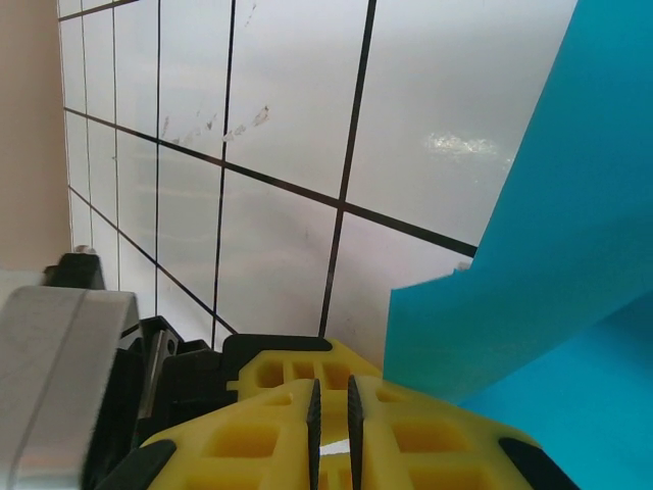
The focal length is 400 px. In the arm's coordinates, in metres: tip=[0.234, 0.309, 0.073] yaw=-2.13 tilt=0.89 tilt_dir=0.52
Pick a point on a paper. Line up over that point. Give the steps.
Paper: pixel (551, 256)
Where the gripper would land: (465, 340)
Error right in the picture ≈ 0.025 m
Error up in the picture ≈ 0.030 m
Picture right, in the arm's axes = (cos(yaw), sin(yaw)) = (cos(-2.13), sin(-2.13)) = (-0.531, -0.848)
Picture up, in the arm's axes = (-sin(yaw), cos(yaw)) = (0.848, -0.531)
Move = error right * picture right + error up * picture up = 0.025 * (-0.531, -0.848) + 0.030 * (0.848, -0.531) = (0.012, -0.037) m
Goal = tip + move = (0.234, 0.309) + (0.012, -0.037) = (0.246, 0.272) m
Length of the move = sqrt(0.012^2 + (-0.037)^2) = 0.039 m
Lined up already (within 0.02 m)? 0.039 >= 0.02, so no
